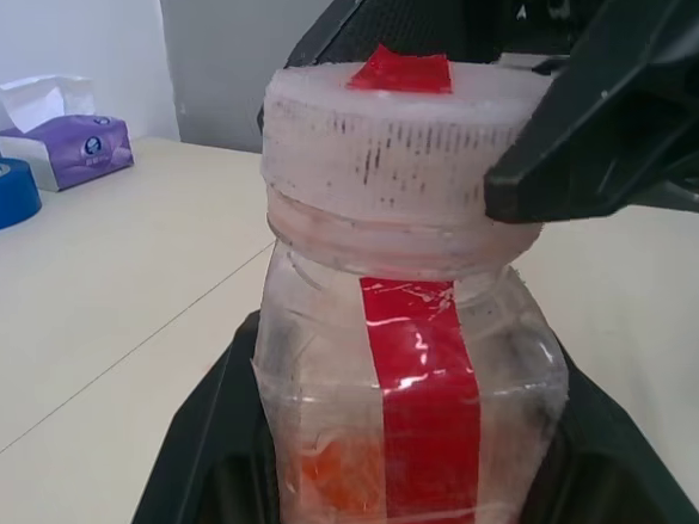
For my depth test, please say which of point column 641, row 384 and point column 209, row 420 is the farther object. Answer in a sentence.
In this photo, of point column 641, row 384 and point column 209, row 420, the more distant one is point column 641, row 384.
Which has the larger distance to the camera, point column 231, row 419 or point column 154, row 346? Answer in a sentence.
For point column 231, row 419 versus point column 154, row 346, the deeper object is point column 154, row 346.
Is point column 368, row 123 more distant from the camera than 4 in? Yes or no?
No
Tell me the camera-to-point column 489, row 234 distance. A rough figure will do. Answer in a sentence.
The distance between the lens and point column 489, row 234 is 2 in.
